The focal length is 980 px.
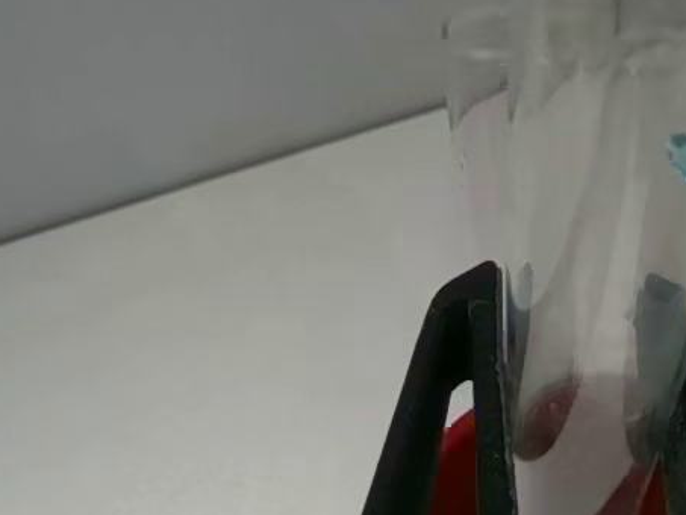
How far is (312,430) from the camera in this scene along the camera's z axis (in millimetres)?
307

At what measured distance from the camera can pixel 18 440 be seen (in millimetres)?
342

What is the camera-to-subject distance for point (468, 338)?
0.397ft

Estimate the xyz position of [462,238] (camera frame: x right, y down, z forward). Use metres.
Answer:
(0.040, -0.006, 0.323)

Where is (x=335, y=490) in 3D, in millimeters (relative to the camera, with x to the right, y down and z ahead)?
(-1, 70, 295)

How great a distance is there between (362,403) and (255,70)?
114 millimetres

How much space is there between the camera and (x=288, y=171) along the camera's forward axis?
36.1 cm

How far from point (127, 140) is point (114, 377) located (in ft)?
0.267

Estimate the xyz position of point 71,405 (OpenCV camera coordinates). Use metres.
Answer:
(-0.089, 0.050, 0.342)

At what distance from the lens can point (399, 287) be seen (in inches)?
12.66

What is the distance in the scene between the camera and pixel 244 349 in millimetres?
329

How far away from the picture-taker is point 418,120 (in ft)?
1.156

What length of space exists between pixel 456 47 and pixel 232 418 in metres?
0.139

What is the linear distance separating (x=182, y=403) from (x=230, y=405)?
17 mm

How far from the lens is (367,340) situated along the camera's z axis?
316 millimetres

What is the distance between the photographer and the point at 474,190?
32.6cm
